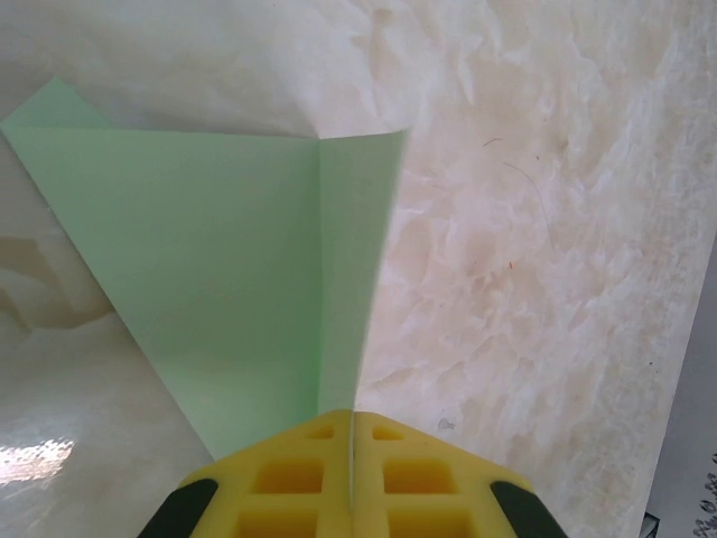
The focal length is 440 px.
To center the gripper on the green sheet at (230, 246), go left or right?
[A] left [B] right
A

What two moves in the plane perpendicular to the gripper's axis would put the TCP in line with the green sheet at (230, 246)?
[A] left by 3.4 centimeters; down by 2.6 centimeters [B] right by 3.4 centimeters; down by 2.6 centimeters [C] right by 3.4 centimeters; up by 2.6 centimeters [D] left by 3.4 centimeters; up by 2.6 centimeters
D

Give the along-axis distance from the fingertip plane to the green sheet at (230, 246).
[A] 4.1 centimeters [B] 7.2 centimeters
A

